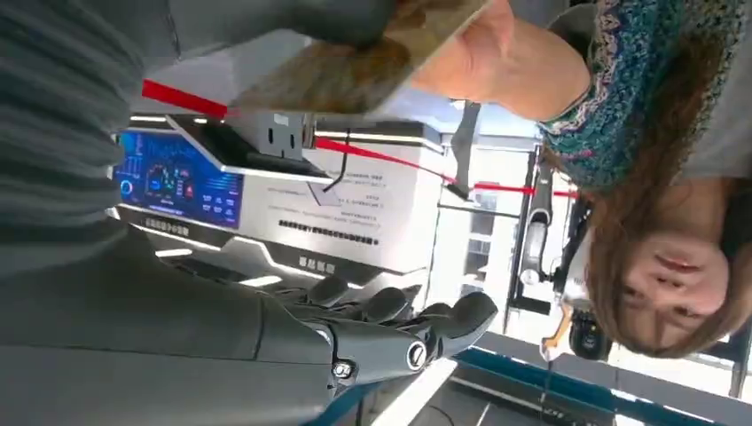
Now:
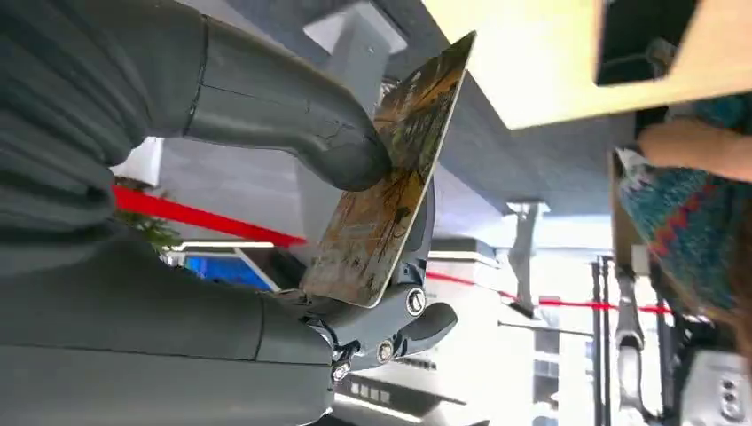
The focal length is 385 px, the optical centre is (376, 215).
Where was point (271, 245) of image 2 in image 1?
[205, 116]
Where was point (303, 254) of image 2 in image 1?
[240, 124]
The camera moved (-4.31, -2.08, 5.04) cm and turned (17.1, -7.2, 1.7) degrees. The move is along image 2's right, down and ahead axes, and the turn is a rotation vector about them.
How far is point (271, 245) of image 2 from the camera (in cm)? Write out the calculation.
Match in image 1: (205, 116)
Lens distortion: small
With the camera's turn undone = (205, 116) rotated by (-17.1, 7.2, -1.7) degrees = (263, 239)
Parallax in x = 263 - 271 = -8 px, too small to triangulate
Depth ≈ 131.0 cm
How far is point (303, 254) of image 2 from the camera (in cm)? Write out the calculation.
Match in image 1: (240, 124)
Lens distortion: small
With the camera's turn undone = (240, 124) rotated by (-17.1, 7.2, -1.7) degrees = (294, 245)
Parallax in x = 294 - 303 = -9 px, too small to triangulate
Depth ≈ 126.7 cm
